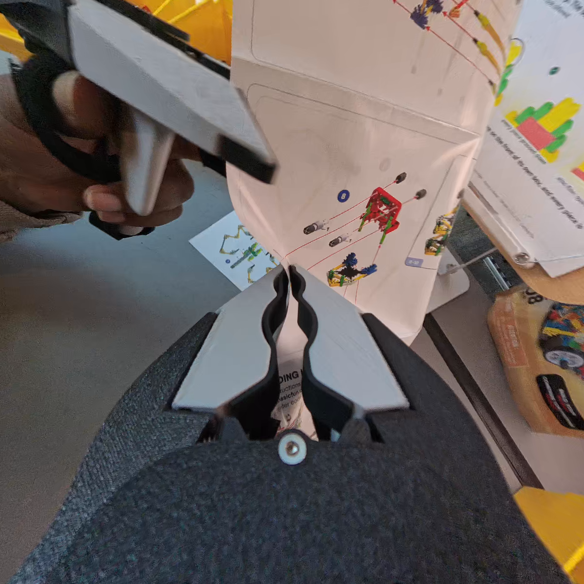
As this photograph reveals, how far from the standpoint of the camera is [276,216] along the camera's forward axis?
0.13m

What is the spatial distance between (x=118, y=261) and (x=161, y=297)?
0.07 metres

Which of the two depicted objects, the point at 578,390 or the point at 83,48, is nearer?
the point at 83,48

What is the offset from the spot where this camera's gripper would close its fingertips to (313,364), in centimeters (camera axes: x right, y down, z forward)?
(0.7, 3.7, -7.7)

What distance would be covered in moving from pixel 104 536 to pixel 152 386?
0.107 feet

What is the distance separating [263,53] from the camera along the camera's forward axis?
0.10 m

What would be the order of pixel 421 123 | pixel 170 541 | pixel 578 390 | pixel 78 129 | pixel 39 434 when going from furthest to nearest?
pixel 578 390 > pixel 39 434 > pixel 421 123 > pixel 78 129 > pixel 170 541

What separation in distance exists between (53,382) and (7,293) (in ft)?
0.39

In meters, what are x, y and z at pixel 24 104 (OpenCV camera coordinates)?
(-0.112, -0.078, 0.102)

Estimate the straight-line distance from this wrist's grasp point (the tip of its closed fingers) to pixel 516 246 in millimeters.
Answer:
271

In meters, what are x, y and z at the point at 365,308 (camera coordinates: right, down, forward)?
(0.057, 0.013, 0.189)

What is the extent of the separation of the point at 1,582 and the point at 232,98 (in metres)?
0.38

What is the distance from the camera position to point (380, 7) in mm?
113

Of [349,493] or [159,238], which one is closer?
[349,493]

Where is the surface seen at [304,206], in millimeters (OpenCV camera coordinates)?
(7, -48, 138)

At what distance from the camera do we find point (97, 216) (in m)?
0.18

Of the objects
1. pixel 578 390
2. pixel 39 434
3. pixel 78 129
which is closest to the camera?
pixel 78 129

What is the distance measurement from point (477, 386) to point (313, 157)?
437mm

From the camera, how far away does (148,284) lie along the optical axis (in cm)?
31.8

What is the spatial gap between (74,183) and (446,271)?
505 mm

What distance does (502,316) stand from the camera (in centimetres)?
42.0

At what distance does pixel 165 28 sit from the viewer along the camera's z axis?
128mm

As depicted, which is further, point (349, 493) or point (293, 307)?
point (293, 307)

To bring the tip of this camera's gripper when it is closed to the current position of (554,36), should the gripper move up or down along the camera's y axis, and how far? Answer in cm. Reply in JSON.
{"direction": "up", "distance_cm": 23.4}

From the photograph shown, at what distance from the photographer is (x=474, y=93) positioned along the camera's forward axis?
148 mm

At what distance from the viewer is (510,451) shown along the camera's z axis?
354 millimetres

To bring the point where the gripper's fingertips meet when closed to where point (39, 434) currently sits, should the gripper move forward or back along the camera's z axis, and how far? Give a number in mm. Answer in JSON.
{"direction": "forward", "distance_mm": 84}
